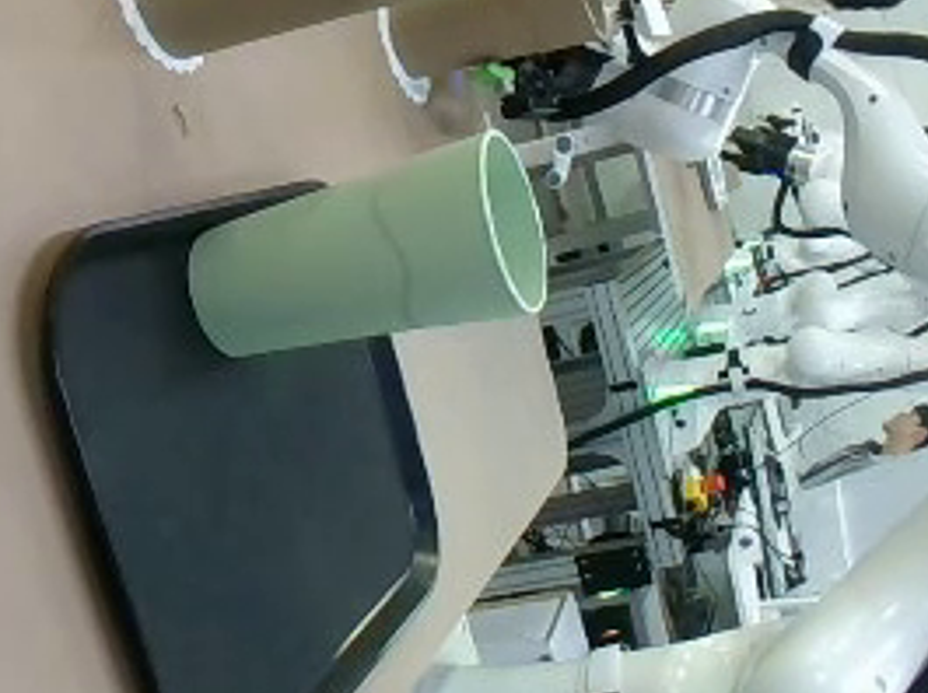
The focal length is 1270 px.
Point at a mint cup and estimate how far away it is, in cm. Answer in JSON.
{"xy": [435, 243], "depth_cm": 54.8}
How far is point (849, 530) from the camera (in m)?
2.65
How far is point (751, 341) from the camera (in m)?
2.96
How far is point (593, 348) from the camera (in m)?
2.66
